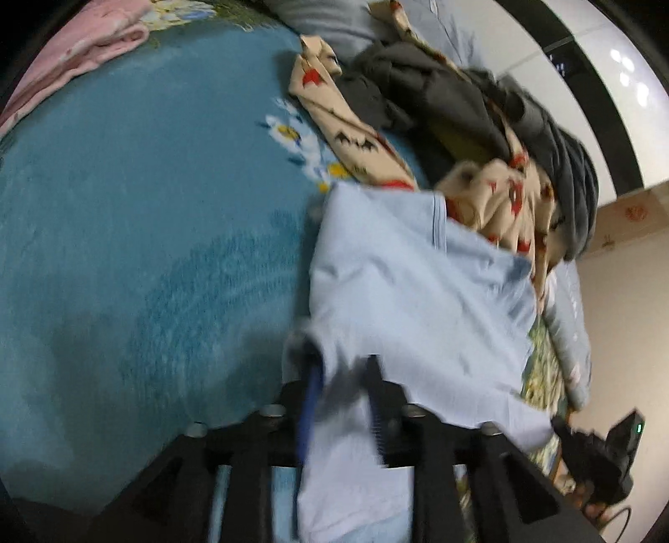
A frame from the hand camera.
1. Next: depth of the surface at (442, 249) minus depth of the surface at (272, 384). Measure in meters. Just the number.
0.079
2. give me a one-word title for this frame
Laundry
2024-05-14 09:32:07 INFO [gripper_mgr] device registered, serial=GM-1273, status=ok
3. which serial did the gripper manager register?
The registered serial is GM-1273.
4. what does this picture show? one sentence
A black gripper is at a light blue garment on a blue fabric surface, with other crumpled clothes piled behind it.
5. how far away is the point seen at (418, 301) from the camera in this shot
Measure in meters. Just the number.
0.223
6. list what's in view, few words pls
Gripper jaws, pale blue garment, patterned cloth, dark grey cloth, pink cloth, blue surface
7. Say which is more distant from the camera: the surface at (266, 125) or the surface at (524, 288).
surface at (524, 288)
